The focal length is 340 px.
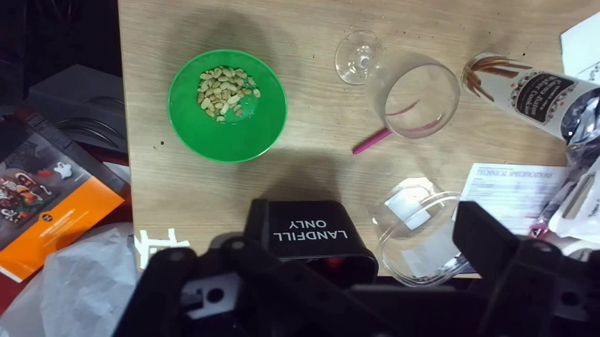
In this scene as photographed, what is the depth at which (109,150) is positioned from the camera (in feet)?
2.38

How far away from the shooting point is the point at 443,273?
24.28 inches

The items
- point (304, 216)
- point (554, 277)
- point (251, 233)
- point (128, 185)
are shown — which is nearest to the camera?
point (554, 277)

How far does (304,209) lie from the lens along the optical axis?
1.887 feet

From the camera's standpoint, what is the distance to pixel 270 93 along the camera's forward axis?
1.573 feet

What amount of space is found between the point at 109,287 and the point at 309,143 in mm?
516

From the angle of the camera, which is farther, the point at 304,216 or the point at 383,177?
the point at 383,177

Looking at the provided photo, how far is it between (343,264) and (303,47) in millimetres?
362

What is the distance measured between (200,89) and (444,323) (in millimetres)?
467

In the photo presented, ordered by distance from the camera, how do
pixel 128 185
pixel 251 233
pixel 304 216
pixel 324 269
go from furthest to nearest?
pixel 128 185 → pixel 324 269 → pixel 304 216 → pixel 251 233

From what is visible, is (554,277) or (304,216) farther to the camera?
(304,216)

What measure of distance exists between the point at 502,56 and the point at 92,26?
92.9cm

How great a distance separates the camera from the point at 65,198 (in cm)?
70.3

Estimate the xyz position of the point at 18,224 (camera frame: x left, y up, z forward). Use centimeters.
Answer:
(59.0, -11.6, 72.1)

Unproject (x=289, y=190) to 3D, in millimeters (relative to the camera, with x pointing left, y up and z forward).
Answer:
(19, -37, 610)

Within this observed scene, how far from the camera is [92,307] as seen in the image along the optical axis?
27.13 inches

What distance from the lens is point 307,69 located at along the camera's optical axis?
506mm

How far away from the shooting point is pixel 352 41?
48.9 centimetres

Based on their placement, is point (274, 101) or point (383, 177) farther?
point (383, 177)

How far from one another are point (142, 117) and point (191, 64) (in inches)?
5.52

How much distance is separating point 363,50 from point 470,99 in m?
0.21

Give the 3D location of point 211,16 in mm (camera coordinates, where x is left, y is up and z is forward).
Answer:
(118, 203, 454)

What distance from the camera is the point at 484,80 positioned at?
480mm
